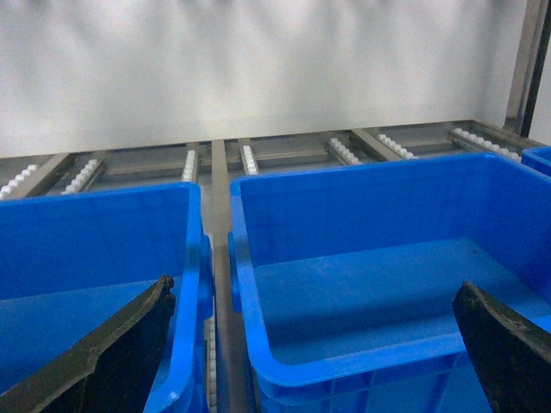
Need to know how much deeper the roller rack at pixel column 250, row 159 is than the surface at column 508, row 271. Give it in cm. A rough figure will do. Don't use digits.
Forty-five centimetres
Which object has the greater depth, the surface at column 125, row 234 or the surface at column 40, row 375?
The surface at column 125, row 234
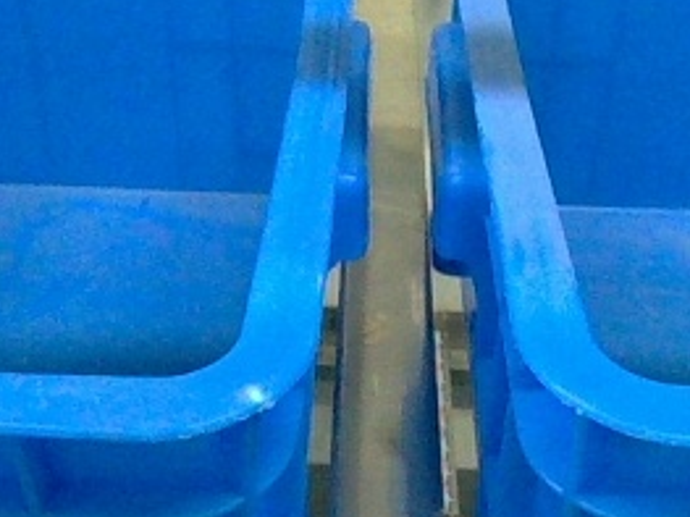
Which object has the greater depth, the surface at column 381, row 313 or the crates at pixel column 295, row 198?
The surface at column 381, row 313
